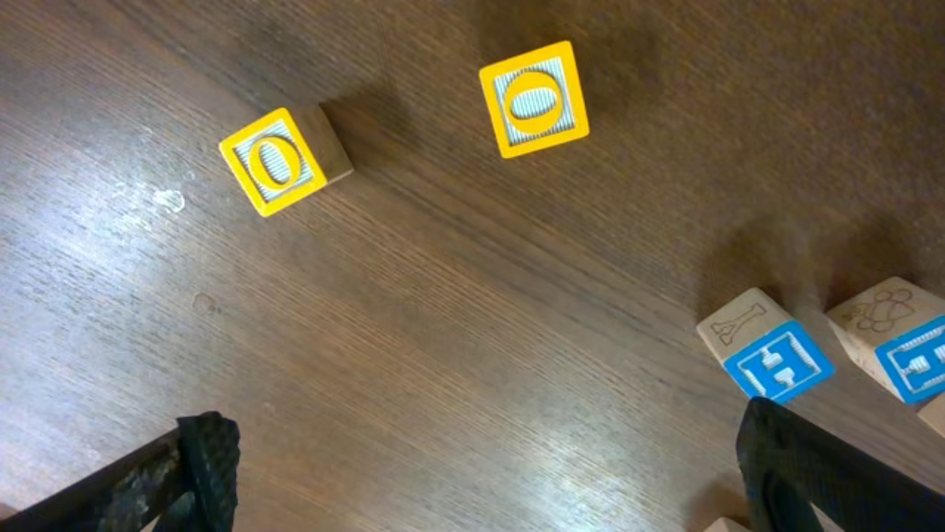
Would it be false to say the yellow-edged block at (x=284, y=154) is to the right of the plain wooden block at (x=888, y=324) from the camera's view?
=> yes
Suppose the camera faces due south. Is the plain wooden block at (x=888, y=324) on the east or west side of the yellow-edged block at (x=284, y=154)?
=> west
